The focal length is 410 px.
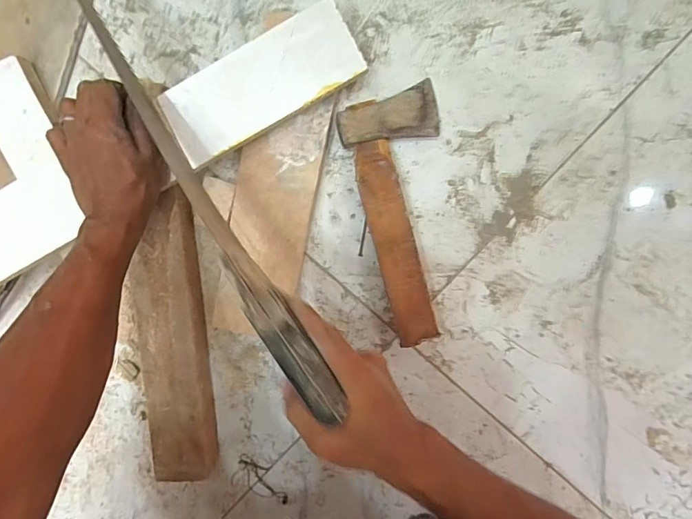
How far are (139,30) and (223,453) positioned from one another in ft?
1.566

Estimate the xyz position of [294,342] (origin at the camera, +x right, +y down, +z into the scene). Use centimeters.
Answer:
(-3.6, 5.8, 28.6)

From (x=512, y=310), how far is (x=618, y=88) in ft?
0.792

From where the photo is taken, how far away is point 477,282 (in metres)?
0.439

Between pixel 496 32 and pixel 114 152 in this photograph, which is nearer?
pixel 114 152

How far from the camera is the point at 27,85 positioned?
401mm

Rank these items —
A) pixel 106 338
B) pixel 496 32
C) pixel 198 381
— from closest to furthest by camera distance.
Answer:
1. pixel 106 338
2. pixel 496 32
3. pixel 198 381

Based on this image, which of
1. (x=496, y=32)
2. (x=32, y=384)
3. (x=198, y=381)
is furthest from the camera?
(x=198, y=381)

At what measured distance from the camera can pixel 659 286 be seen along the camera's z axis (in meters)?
0.430

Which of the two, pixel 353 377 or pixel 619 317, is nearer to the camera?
pixel 353 377

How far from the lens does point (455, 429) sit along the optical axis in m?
0.467

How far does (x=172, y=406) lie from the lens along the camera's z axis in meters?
0.441

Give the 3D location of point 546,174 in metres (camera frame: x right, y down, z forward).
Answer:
(0.206, -0.087, 0.418)

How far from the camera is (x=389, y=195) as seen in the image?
0.407 metres

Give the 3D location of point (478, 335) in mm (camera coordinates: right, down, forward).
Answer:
(145, 83, 446)

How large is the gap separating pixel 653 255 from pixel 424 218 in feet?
0.784

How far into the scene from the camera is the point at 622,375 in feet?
1.470

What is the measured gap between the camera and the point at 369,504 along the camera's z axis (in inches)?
19.36

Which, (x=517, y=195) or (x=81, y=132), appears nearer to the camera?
(x=81, y=132)

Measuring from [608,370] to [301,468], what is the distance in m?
0.368

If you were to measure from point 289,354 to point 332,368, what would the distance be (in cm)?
3.2

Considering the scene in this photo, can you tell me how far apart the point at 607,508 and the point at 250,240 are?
0.508 meters

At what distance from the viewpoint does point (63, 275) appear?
0.304m
